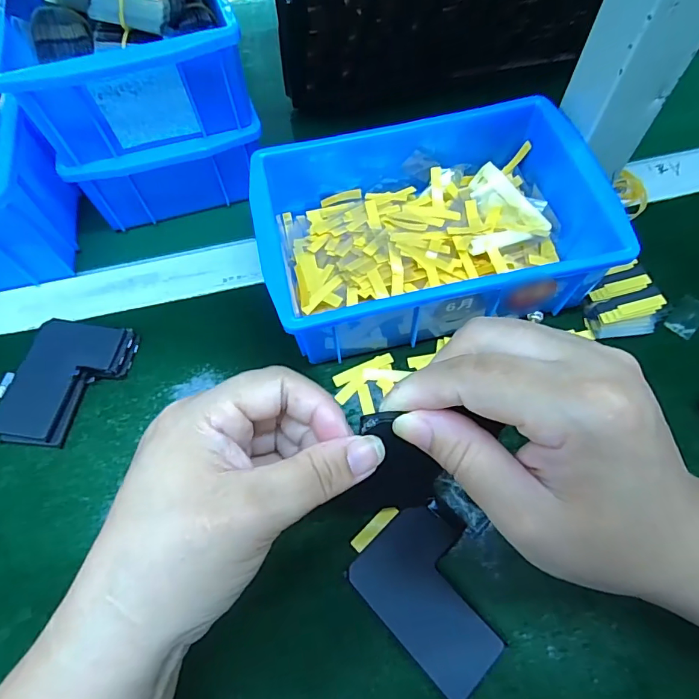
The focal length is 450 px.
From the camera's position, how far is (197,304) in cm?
31.1

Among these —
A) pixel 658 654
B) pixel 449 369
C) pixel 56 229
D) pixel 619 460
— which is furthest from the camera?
pixel 56 229

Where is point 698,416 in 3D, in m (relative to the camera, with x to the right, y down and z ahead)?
(0.204, 0.039, 0.262)

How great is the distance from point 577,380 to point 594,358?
0.012m

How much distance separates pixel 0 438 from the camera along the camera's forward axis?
26.6 centimetres

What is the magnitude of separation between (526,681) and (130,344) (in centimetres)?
28.5

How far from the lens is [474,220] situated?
30.3 centimetres

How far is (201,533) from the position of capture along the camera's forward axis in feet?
0.444

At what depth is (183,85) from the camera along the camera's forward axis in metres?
0.268

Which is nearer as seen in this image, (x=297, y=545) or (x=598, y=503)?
(x=598, y=503)

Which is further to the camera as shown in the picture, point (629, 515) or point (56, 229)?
point (56, 229)

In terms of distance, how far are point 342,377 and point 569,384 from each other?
16.6 cm

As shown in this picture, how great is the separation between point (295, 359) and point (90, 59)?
0.198 m

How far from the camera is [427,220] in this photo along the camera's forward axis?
29.5 cm

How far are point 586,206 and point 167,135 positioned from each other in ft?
0.864

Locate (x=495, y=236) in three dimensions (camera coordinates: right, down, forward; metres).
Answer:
(0.093, -0.072, 0.289)

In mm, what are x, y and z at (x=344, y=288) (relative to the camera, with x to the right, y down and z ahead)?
(-3, -38, 285)

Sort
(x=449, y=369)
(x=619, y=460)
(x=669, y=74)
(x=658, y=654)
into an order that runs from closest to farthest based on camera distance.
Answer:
(x=619, y=460)
(x=449, y=369)
(x=658, y=654)
(x=669, y=74)

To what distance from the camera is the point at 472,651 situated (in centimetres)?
21.0

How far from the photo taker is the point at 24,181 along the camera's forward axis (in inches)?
11.05

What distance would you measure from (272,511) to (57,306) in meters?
0.255

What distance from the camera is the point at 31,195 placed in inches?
11.23

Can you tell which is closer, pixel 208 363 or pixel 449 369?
pixel 449 369
